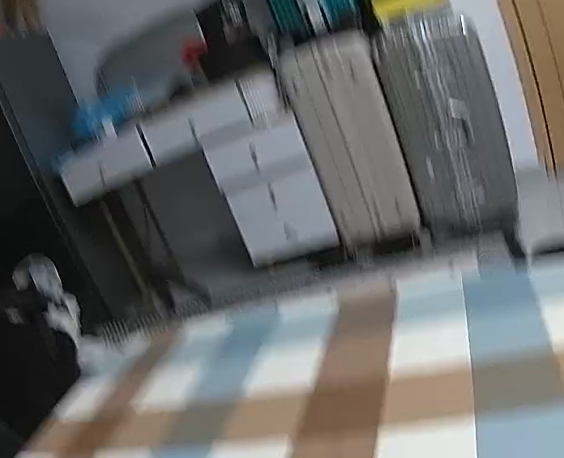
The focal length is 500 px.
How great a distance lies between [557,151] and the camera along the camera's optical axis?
233.0cm

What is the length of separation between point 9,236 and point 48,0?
4.927ft

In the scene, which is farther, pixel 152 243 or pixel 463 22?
pixel 152 243

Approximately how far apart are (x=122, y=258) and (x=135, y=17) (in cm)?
137.0

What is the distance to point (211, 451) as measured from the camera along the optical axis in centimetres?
37.2

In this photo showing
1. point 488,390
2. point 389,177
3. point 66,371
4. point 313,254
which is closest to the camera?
point 488,390

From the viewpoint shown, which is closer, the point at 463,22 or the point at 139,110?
the point at 463,22

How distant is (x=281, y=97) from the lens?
6.511 feet

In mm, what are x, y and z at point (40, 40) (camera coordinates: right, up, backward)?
(-1393, 1189, -2548)

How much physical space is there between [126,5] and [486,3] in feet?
6.23

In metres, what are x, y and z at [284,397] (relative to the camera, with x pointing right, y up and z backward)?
(0.002, -0.143, -0.406)

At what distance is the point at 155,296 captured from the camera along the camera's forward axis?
2.56 metres

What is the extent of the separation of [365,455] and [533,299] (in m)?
0.22

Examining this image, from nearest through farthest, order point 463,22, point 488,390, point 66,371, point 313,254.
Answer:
point 488,390
point 66,371
point 463,22
point 313,254

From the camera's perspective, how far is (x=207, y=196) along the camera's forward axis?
269.0cm

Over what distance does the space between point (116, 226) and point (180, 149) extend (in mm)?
716

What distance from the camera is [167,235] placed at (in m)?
2.82

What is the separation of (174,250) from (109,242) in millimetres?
427

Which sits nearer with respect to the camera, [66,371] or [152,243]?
[66,371]

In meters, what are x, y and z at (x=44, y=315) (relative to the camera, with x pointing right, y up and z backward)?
(-0.489, -0.155, -0.931)

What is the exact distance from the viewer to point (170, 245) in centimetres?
283.2

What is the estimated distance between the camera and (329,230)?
211.6cm

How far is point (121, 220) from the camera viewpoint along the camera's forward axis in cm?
266.2
